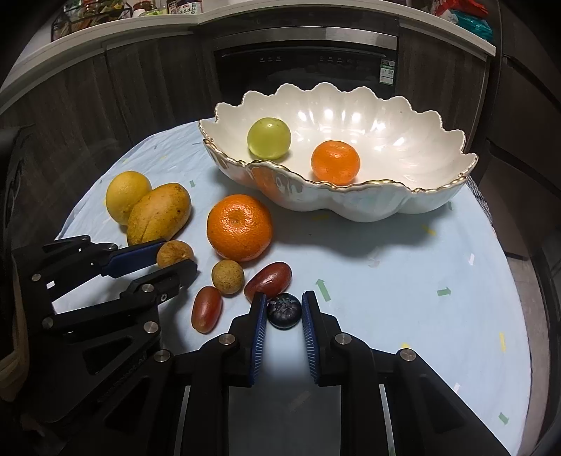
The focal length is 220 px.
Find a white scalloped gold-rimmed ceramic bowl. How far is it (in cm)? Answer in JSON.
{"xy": [438, 188], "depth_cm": 10.4}
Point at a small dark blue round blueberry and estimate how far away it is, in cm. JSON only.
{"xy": [283, 311], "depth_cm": 11.9}
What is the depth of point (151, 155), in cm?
29.1
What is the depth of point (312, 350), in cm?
7.9
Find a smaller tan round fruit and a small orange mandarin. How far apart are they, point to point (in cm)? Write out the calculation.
Smaller tan round fruit: pixel (228, 276), depth ~ 12.8 cm
Small orange mandarin: pixel (335, 162), depth ~ 17.1 cm
Gap in the image plane ~ 11.7 cm
Depth gap = 17.1 - 12.8 = 4.3 cm
Straight-line distance = sqrt(gap in the image plane**2 + depth gap**2) = sqrt(11.7**2 + 4.3**2) = 12.5 cm
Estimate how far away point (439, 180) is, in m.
0.16
